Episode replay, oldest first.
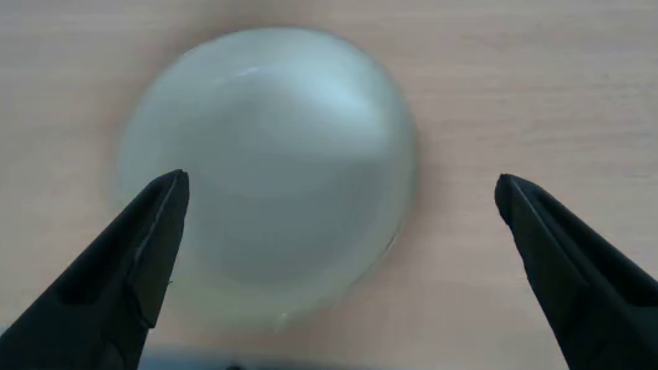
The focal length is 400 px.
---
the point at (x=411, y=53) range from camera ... 21 cm
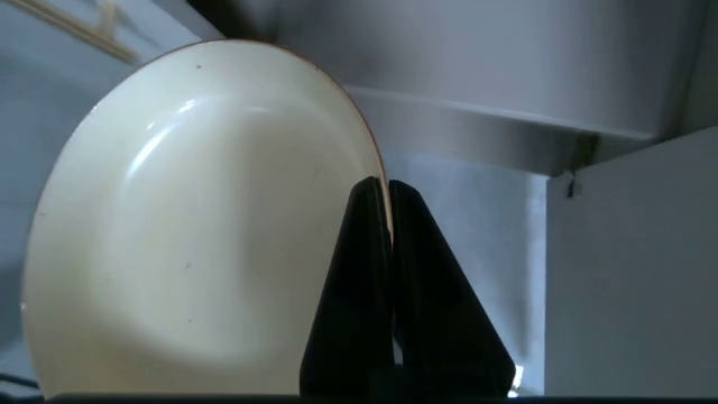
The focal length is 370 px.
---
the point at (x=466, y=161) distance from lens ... 61 cm
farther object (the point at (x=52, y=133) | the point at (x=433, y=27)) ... the point at (x=52, y=133)
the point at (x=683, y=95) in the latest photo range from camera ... 30 cm
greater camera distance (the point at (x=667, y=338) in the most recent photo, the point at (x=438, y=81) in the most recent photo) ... the point at (x=438, y=81) in the most recent photo
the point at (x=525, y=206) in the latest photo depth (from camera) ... 71 cm
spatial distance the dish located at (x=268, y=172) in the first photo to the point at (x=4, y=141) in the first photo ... 16 cm
